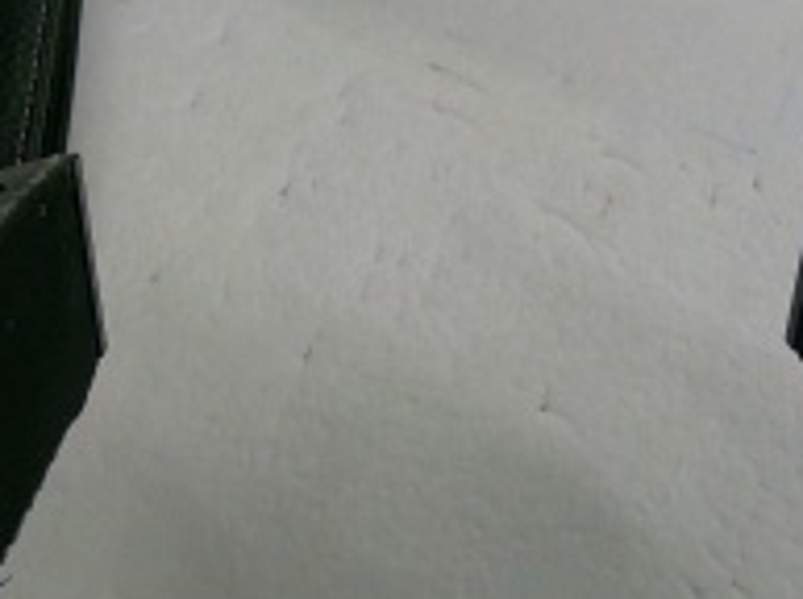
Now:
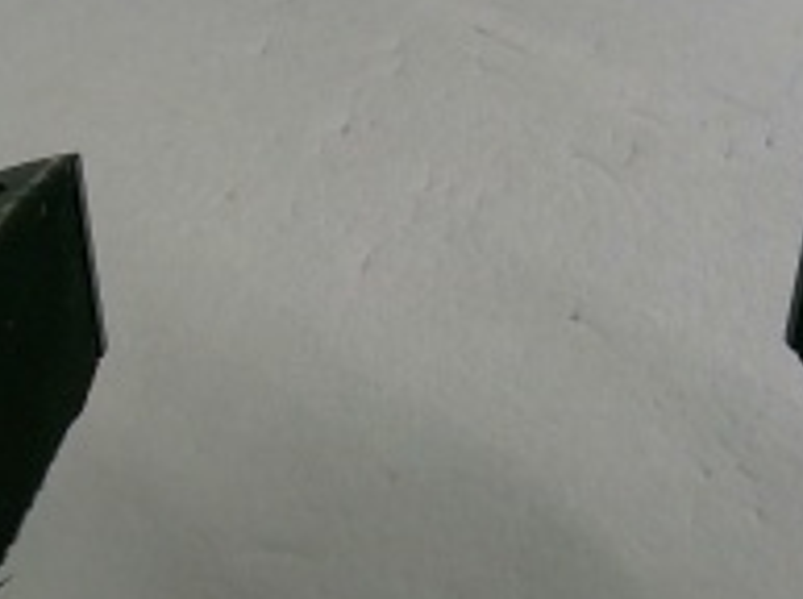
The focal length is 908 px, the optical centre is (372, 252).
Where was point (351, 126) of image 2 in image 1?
[291, 188]
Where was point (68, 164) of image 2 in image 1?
on the gripper
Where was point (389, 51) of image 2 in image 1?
[333, 97]
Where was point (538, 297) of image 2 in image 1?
[503, 384]
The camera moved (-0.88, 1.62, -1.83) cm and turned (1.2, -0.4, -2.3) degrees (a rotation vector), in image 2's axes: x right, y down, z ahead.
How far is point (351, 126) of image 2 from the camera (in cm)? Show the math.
In image 1: (291, 188)
Lens distortion: small
Corrected for the turn = (291, 188) rotated by (-1.2, 0.4, 2.3) degrees = (300, 204)
Parallax in y = 204 - 126 = 78 px
Pixels from centre = 204 - 252 = -48 px
Depth = (focal length * move down - pixels from centre * move ahead) / parallax = (908 * 1.62 - (-48) * (-1.83)) / 78 = (1470.96 - 87.84) / 78 = 1383.12 / 78 = 17.7 cm
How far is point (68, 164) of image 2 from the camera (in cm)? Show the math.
In image 1: it moves with the camera, so can't triangulate
Depth by eye ~ 10.1 cm
